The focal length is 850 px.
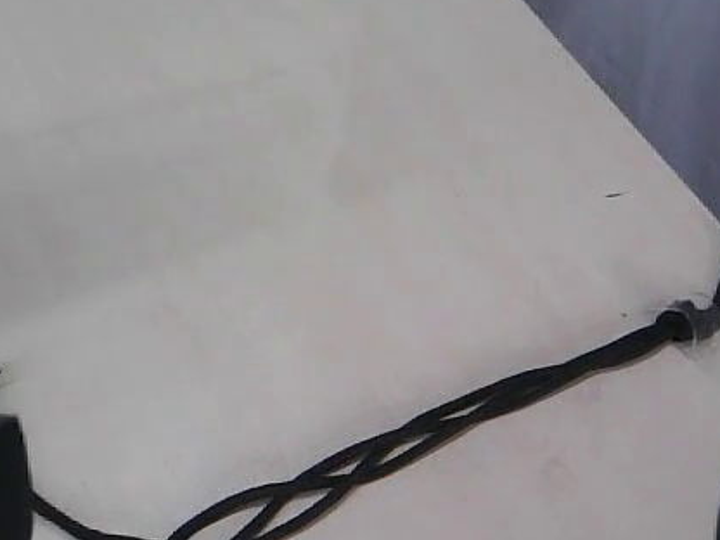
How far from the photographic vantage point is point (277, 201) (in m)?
0.581

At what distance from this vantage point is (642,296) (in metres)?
0.631

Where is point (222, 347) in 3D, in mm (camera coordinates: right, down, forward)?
(-82, 46, 506)

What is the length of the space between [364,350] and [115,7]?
325 mm

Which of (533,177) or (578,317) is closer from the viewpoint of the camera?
(578,317)

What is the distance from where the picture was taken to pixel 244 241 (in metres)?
0.554

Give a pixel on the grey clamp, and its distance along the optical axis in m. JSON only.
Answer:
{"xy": [705, 322], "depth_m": 0.610}

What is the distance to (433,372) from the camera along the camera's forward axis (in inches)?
21.24

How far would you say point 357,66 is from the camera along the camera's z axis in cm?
68.2

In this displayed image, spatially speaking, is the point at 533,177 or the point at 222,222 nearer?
the point at 222,222

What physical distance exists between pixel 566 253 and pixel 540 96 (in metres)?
0.166

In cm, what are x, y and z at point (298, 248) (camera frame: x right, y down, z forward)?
(-4.1, -1.4, 56.3)

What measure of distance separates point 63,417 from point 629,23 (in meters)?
0.870

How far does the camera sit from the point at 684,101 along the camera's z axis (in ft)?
3.366

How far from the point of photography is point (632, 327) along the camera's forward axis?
61.1cm

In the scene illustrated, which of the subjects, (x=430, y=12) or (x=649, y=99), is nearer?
(x=430, y=12)

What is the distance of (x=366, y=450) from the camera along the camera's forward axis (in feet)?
1.605

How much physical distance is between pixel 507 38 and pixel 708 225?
23.6cm
